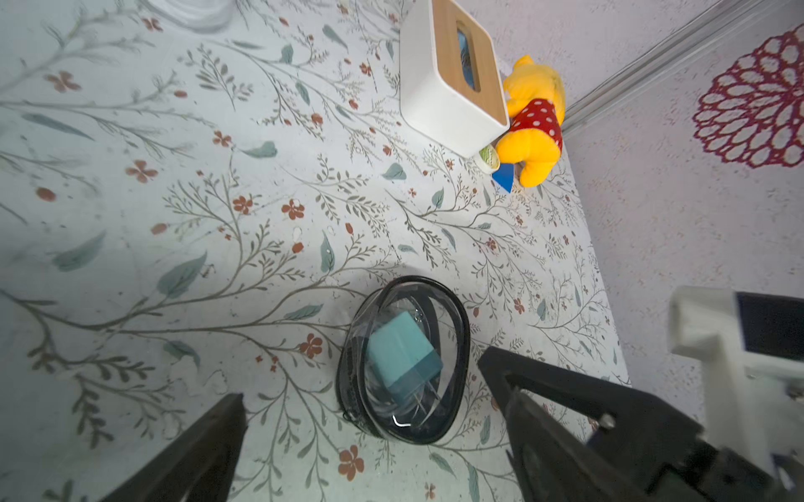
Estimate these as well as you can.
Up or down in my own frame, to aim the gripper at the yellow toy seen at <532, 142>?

Up

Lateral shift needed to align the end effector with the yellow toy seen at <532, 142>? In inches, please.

Right by 8.3 inches

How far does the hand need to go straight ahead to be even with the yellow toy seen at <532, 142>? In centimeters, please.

Approx. 35.3 centimeters

